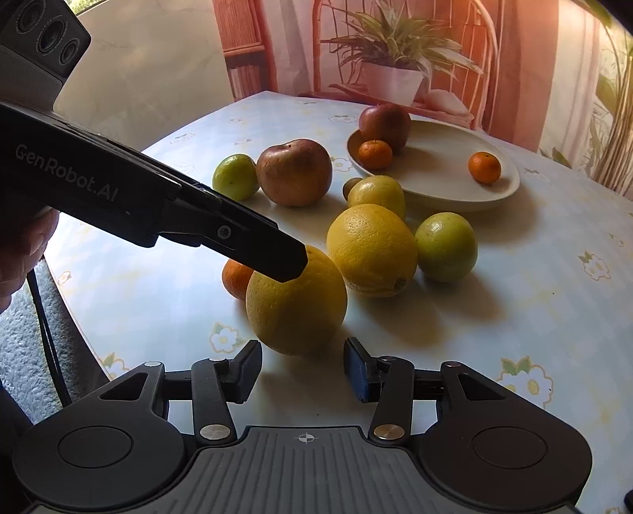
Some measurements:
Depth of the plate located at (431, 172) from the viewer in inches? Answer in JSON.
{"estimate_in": 11.2}
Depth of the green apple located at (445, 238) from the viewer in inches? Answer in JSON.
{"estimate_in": 6.5}
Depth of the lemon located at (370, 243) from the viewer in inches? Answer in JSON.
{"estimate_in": 6.3}
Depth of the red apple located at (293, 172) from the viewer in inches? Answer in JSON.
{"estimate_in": 9.0}
